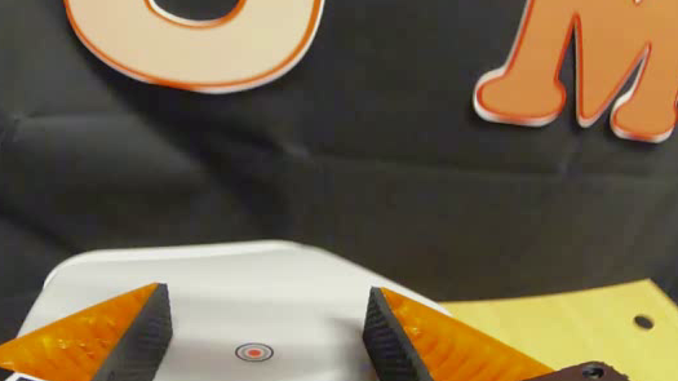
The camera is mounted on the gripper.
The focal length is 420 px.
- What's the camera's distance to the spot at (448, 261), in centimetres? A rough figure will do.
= 57
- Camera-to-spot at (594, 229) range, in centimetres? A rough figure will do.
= 58
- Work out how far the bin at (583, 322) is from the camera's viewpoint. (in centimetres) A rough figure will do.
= 60
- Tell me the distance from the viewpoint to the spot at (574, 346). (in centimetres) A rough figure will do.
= 53
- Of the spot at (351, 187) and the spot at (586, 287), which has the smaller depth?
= spot at (351, 187)
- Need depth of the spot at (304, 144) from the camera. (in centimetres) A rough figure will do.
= 44
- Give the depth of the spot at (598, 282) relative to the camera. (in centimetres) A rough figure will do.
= 67
